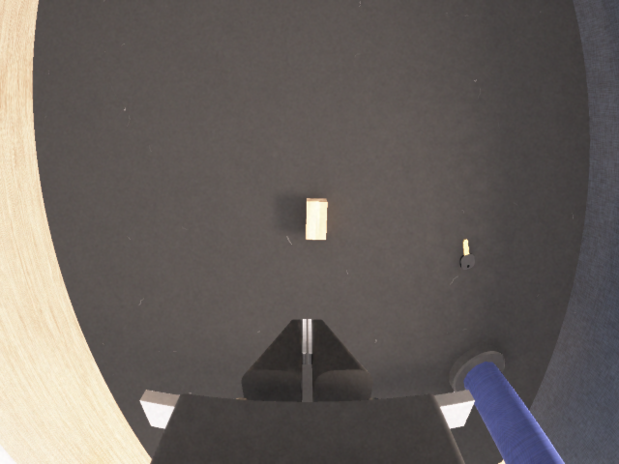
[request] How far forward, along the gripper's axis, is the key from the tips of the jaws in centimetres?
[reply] Roughly 20.6 cm
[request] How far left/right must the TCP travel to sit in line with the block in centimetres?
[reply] Right 0.9 cm
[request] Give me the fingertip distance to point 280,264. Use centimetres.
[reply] Roughly 21.9 cm
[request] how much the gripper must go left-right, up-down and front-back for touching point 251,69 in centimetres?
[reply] Left 5.7 cm / up 15.4 cm / forward 21.0 cm
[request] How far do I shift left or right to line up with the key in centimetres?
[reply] Right 19.1 cm
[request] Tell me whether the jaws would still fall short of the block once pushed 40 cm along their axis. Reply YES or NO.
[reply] NO
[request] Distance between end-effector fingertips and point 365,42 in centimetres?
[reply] Roughly 28.6 cm
